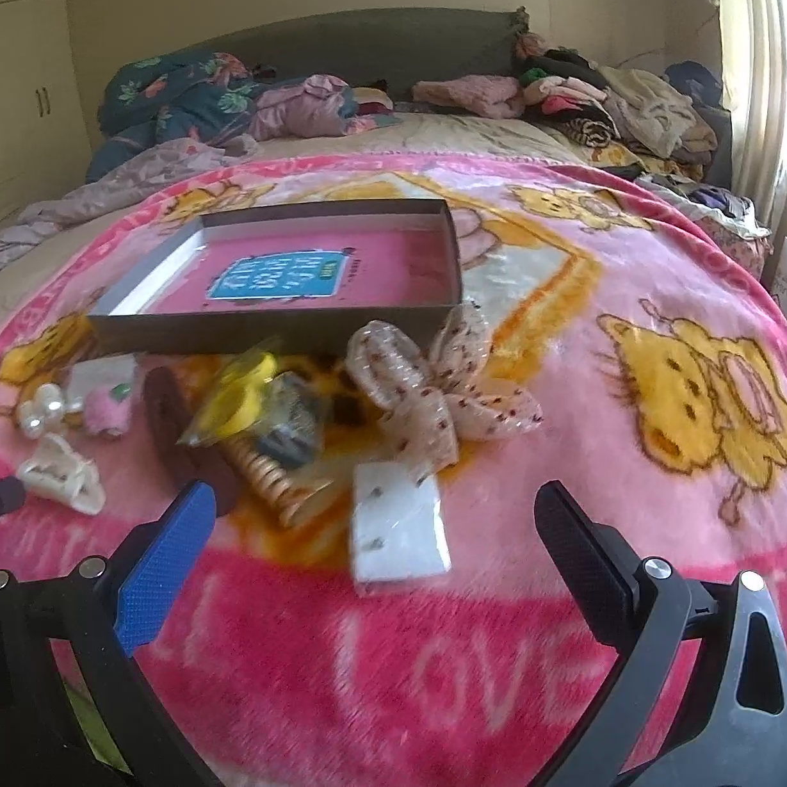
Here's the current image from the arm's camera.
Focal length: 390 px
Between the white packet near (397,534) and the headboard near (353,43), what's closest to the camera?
white packet
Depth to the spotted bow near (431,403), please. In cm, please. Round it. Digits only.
19
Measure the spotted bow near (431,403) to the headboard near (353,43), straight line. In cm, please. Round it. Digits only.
211
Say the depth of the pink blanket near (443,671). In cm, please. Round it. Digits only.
13
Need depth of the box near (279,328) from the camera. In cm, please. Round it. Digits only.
25
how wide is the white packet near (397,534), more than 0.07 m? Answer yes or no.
No
